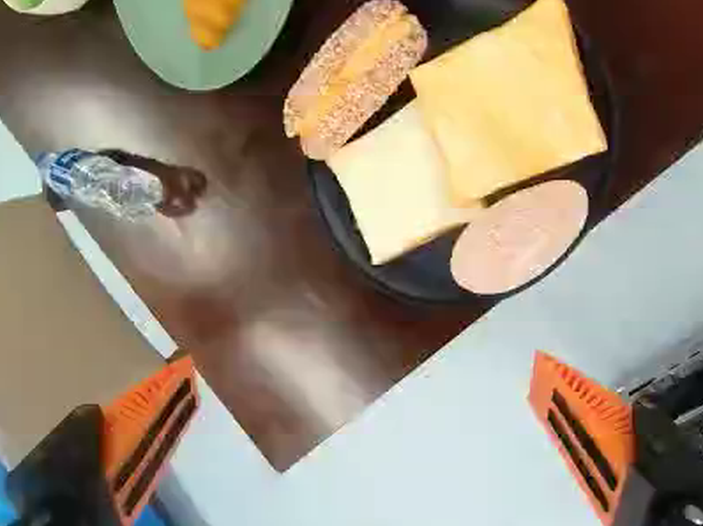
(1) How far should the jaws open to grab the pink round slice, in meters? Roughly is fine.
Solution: 0.06
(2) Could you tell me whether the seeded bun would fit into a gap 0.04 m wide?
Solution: no
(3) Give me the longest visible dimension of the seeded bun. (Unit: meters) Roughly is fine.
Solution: 0.13
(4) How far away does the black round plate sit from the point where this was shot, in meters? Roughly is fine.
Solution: 0.41
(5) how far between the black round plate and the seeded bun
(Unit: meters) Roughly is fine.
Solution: 0.13
